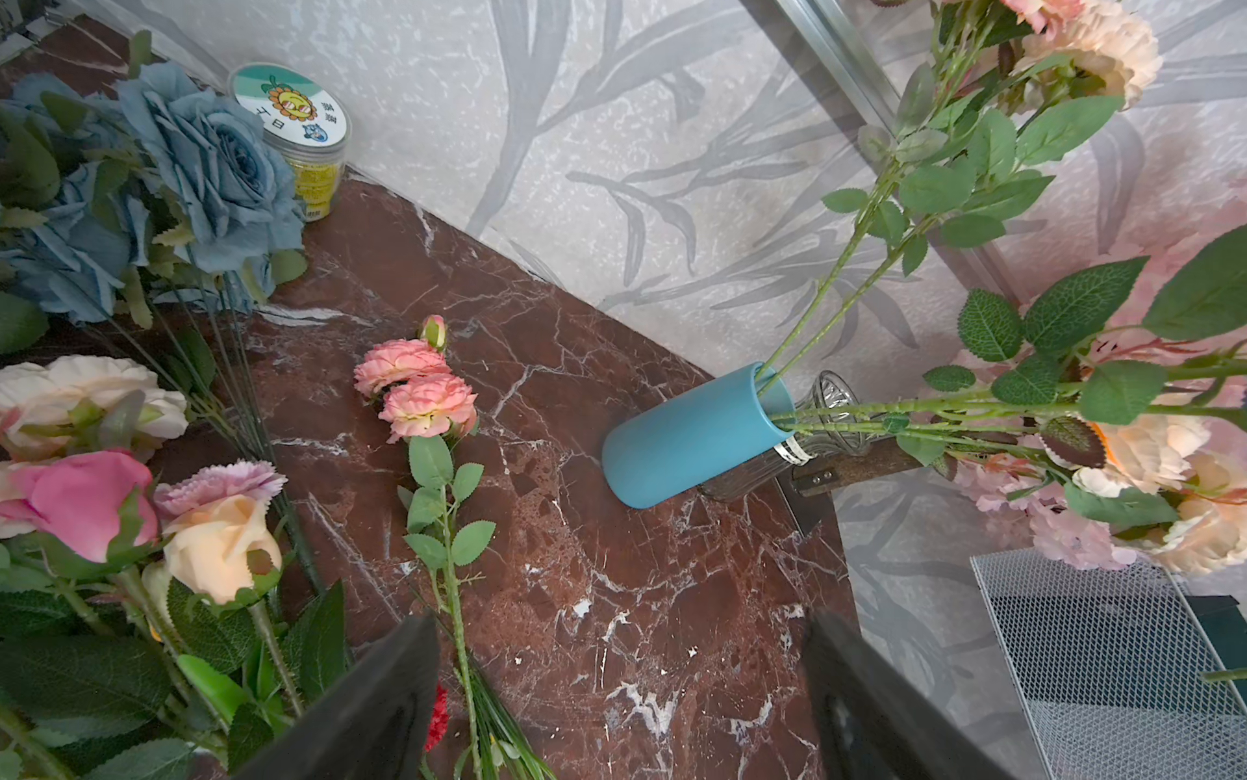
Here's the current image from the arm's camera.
Q1. Find the true width of the blue vase @ x=703, y=431.
A. 13.0 cm B. 8.4 cm
A1. B

Q2. The jar @ x=301, y=112 from the blue vase @ x=703, y=431, distance?
A. 43.3 cm B. 62.7 cm C. 90.8 cm
A2. A

Q3. how long is the thing, the blue vase @ x=703, y=431
A. 21.7 cm B. 10.9 cm
A3. A

Q4. Which is the more distant of the pink flower @ x=426, y=404 and the blue vase @ x=703, y=431?
A. the blue vase B. the pink flower
A4. A

